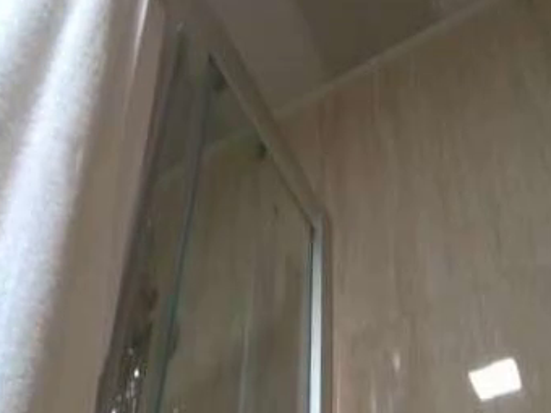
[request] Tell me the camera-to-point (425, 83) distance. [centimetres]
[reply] 121.5 cm
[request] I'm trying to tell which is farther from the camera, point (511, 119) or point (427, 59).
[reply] Point (427, 59)
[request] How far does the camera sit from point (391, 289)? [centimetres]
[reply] 99.7 cm
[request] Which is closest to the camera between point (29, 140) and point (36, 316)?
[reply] Point (36, 316)
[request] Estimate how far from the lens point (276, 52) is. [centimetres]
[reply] 132.4 cm
